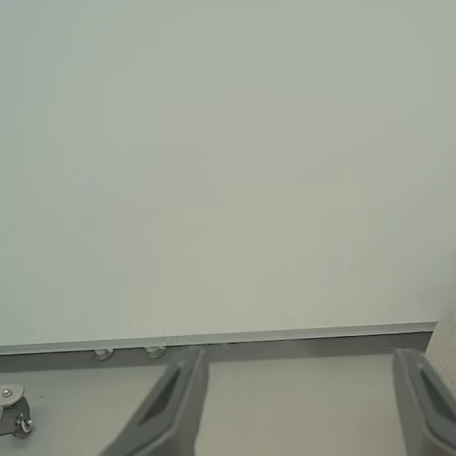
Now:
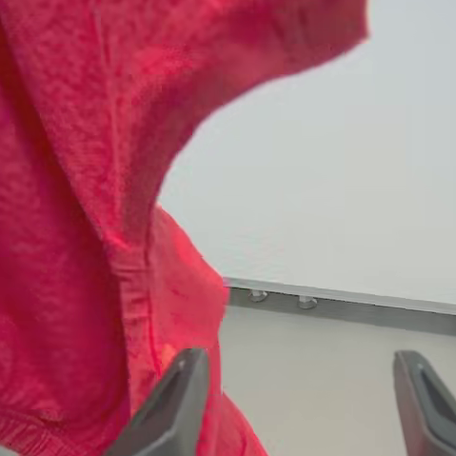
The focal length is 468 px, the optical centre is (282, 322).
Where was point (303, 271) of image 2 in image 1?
[141, 323]
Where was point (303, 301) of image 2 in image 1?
[151, 351]
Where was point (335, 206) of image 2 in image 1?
[156, 255]
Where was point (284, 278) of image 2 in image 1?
[124, 332]
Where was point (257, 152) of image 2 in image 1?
[63, 213]
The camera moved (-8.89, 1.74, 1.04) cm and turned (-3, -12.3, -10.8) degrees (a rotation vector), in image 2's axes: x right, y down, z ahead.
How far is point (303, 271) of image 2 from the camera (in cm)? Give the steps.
In image 1: (141, 323)
Lens distortion: small
With the camera's turn undone = (141, 323) rotated by (3, 12.3, 10.8) degrees = (249, 283)
Disparity in x = 249 - 303 = -54 px
Pixels from centre = 249 - 282 = -33 px
Depth = (focal length × move right - pixels from centre × move ahead) / disparity = (468 × (-8.89) - (-33) × 1.04) / (-54) = (-4160.52 - (-34.32)) / (-54) = -4126.2 / (-54) = 76.4 cm
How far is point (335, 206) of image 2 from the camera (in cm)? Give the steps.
In image 1: (156, 255)
Lens distortion: small
With the camera's turn undone = (156, 255) rotated by (3, 12.3, 10.8) degrees = (275, 220)
Disparity in x = 275 - 335 = -60 px
Pixels from centre = 275 - 282 = -7 px
Depth = (focal length × move right - pixels from centre × move ahead) / disparity = (468 × (-8.89) - (-7) × 1.04) / (-60) = (-4160.52 - (-7.28)) / (-60) = -4153.24 / (-60) = 69.2 cm
